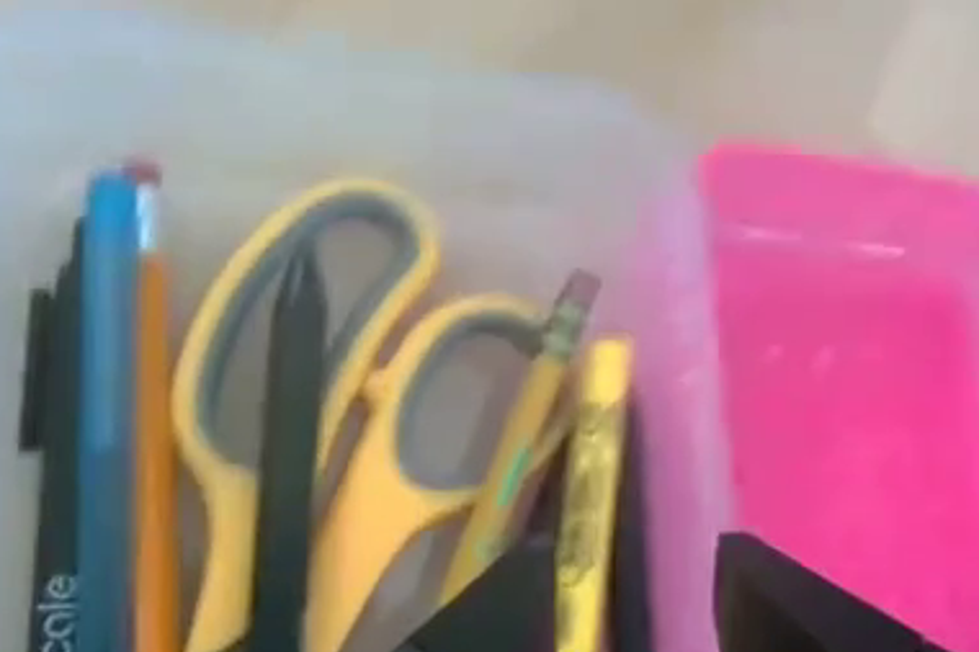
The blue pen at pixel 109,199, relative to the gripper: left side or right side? left
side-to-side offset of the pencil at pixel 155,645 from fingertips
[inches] left 3.0 inches
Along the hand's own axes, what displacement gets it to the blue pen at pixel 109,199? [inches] left 3.5 inches, up 1.8 inches and forward 2.2 inches
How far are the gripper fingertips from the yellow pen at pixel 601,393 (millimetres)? roughly 69 millimetres
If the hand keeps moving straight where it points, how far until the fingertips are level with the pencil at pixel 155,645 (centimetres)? roughly 2.3 centimetres
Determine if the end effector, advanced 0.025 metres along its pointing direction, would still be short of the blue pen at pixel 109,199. yes
